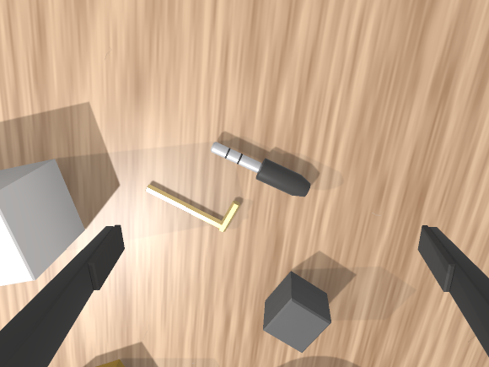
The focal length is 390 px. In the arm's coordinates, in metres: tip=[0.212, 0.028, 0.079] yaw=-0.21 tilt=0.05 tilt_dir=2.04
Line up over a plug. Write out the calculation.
Plug: pixel (267, 171)
Spot straight below the gripper: (277, 132)
Offset right in the image ≈ -0.006 m
Offset up in the image ≈ -0.019 m
Image right, in the arm's axes = (cos(yaw), sin(yaw)) = (cos(-0.21), sin(-0.21)) = (0.978, -0.208)
Image up, in the arm's axes = (-sin(yaw), cos(yaw)) = (0.208, 0.978)
Move = offset right × image right + offset up × image up = -0.006 × (0.978, -0.208) + (-0.019) × (0.208, 0.978) = (-0.010, -0.017) m
Goal = tip + move = (0.212, 0.028) + (-0.010, -0.017) = (0.202, 0.011) m
Distance to move = √((-0.010)² + (-0.017)²) = 0.01972 m
Lined up already (within 0.02 m)? 0.01972 < 0.02, so yes
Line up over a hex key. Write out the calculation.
Hex key: pixel (196, 211)
Spot straight below the gripper: (277, 132)
Offset right in the image ≈ -0.049 m
Offset up in the image ≈ -0.048 m
Image right, in the arm's axes = (cos(yaw), sin(yaw)) = (cos(-0.21), sin(-0.21)) = (0.978, -0.208)
Image up, in the arm's axes = (-sin(yaw), cos(yaw)) = (0.208, 0.978)
Move = offset right × image right + offset up × image up = -0.049 × (0.978, -0.208) + (-0.048) × (0.208, 0.978) = (-0.058, -0.037) m
Goal = tip + move = (0.212, 0.028) + (-0.058, -0.037) = (0.154, -0.009) m
Distance to move = √((-0.058)² + (-0.037)²) = 0.069 m
Lined up already (within 0.02 m)? 0.069 ≥ 0.02, so no
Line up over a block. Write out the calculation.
Block: pixel (296, 312)
Spot straight below the gripper: (277, 132)
Offset right in the image ≈ 0.011 m
Offset up in the image ≈ -0.100 m
Image right, in the arm's axes = (cos(yaw), sin(yaw)) = (cos(-0.21), sin(-0.21)) = (0.978, -0.208)
Image up, in the arm's axes = (-sin(yaw), cos(yaw)) = (0.208, 0.978)
Move = offset right × image right + offset up × image up = 0.011 × (0.978, -0.208) + (-0.100) × (0.208, 0.978) = (-0.010, -0.100) m
Goal = tip + move = (0.212, 0.028) + (-0.010, -0.100) = (0.202, -0.072) m
Distance to move = √((-0.010)² + (-0.100)²) = 0.100 m
Lined up already (within 0.02 m)? 0.100 ≥ 0.02, so no
